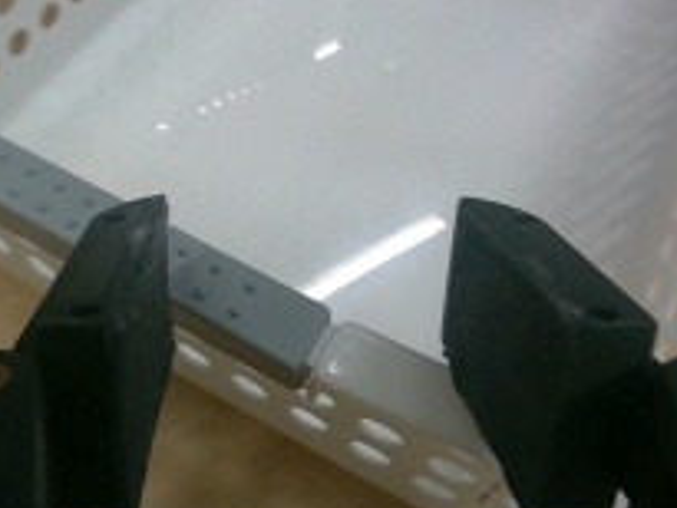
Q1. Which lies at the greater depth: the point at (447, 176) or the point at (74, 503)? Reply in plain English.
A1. the point at (447, 176)

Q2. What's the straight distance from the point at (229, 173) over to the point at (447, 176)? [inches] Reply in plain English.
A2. 3 inches or so.

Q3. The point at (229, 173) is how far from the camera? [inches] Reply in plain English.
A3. Its depth is about 9 inches.

